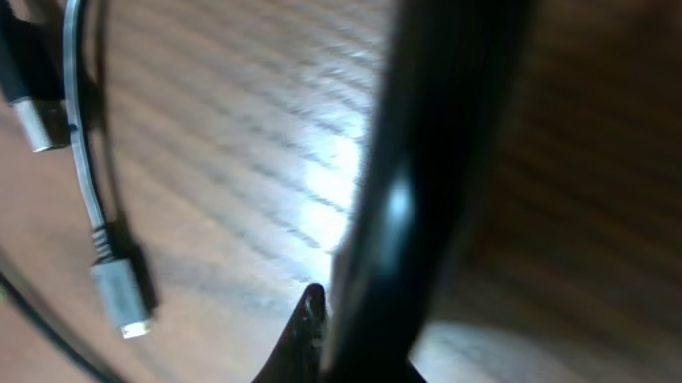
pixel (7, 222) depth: 14.8 cm
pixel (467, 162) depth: 8.0 cm
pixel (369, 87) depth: 8.2 cm
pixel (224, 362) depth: 12.9 cm
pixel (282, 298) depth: 11.0 cm
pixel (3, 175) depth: 13.9 cm
